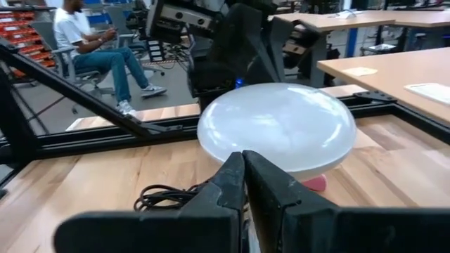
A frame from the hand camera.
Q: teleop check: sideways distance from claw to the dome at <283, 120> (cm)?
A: Roughly 2.6 cm to the right for the dome at <283, 120>.
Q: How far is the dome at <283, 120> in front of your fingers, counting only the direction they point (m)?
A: 0.039 m.
